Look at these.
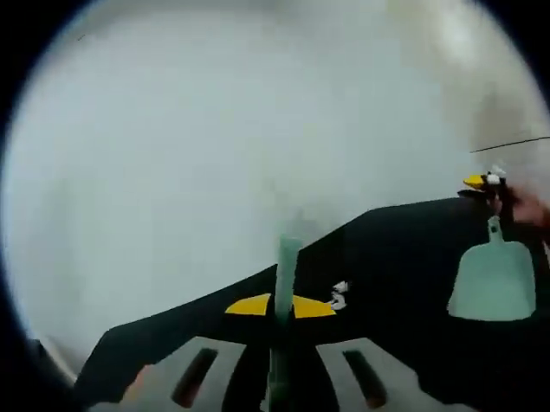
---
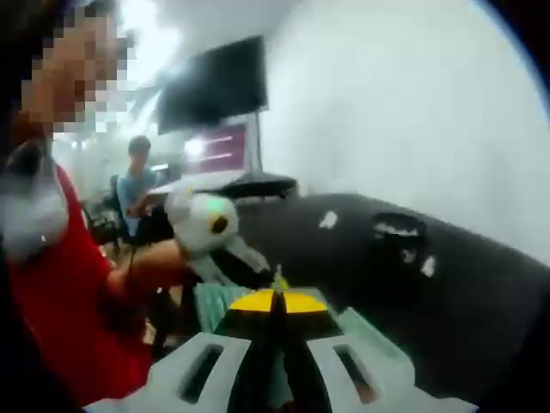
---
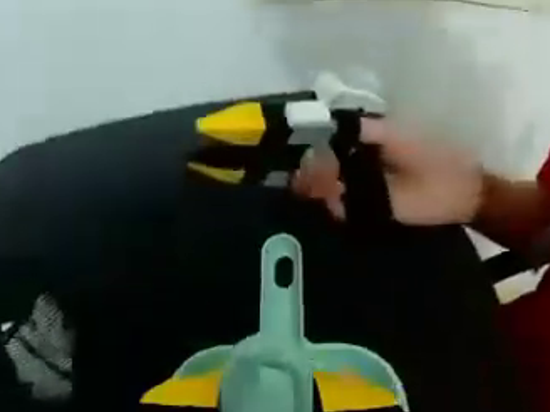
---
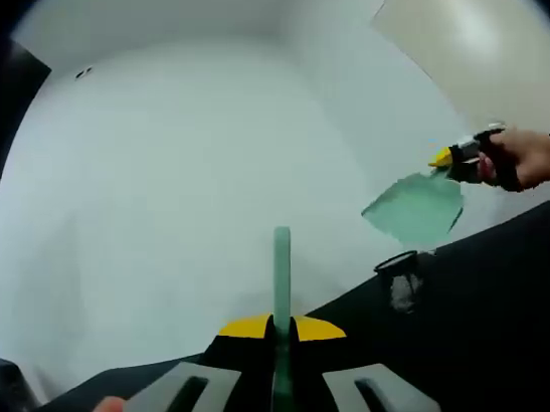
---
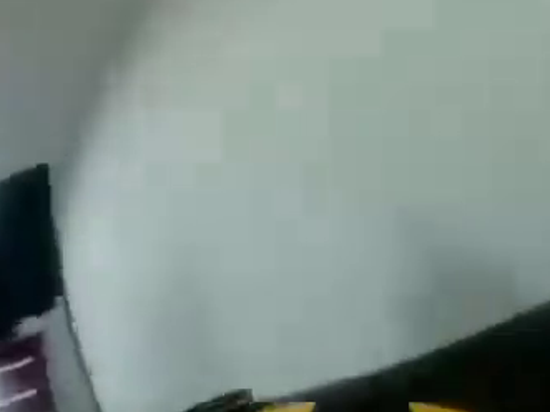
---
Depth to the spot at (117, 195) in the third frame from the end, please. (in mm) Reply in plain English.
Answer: The distance from the camera to the spot at (117, 195) in the third frame from the end is 385 mm.
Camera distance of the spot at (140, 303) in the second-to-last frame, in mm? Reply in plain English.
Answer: From where the picture was taken, the spot at (140, 303) in the second-to-last frame is about 473 mm away.
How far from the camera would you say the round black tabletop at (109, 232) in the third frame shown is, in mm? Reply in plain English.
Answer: The distance between the lens and the round black tabletop at (109, 232) in the third frame shown is 339 mm.
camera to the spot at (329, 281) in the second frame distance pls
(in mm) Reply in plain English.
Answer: The estimated depth of the spot at (329, 281) in the second frame from the camera is 242 mm.
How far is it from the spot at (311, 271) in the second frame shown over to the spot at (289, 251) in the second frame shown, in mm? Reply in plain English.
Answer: Straight-line distance, the spot at (311, 271) in the second frame shown to the spot at (289, 251) in the second frame shown: 77 mm.
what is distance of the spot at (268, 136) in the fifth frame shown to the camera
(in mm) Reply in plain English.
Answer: The spot at (268, 136) in the fifth frame shown appears at a camera distance of 796 mm.
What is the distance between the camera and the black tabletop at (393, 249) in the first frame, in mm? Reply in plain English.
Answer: By my estimate, the black tabletop at (393, 249) in the first frame is 343 mm from the camera.
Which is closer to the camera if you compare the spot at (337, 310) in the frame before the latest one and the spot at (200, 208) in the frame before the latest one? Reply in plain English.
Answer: Measured from the camera, the closer of the spot at (337, 310) in the frame before the latest one and the spot at (200, 208) in the frame before the latest one is the spot at (337, 310) in the frame before the latest one.
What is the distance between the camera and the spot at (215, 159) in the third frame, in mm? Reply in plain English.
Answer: The spot at (215, 159) in the third frame has a depth from the camera of 296 mm.
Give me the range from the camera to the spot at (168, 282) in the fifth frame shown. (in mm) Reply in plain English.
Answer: The depth at the spot at (168, 282) in the fifth frame shown is 1130 mm.
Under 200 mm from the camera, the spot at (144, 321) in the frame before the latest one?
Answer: no
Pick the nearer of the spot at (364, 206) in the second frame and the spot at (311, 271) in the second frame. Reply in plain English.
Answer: Of the spot at (364, 206) in the second frame and the spot at (311, 271) in the second frame, the shallower in depth is the spot at (311, 271) in the second frame.
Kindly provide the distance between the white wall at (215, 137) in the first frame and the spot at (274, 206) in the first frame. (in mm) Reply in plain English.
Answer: The spot at (274, 206) in the first frame lies at a distance from the white wall at (215, 137) in the first frame of about 284 mm.
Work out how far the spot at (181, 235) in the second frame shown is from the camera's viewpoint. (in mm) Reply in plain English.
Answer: The spot at (181, 235) in the second frame shown is at a depth of 183 mm.
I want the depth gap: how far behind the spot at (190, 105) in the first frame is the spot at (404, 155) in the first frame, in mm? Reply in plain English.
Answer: The spot at (404, 155) in the first frame is farther from the camera than the spot at (190, 105) in the first frame by 120 mm.
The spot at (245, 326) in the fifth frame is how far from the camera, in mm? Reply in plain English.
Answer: The z-distance from the camera to the spot at (245, 326) in the fifth frame is 881 mm.
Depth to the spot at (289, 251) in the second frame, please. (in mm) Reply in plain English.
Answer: The depth at the spot at (289, 251) in the second frame is 343 mm.
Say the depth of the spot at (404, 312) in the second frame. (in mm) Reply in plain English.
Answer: Measured from the camera, the spot at (404, 312) in the second frame is 153 mm away.
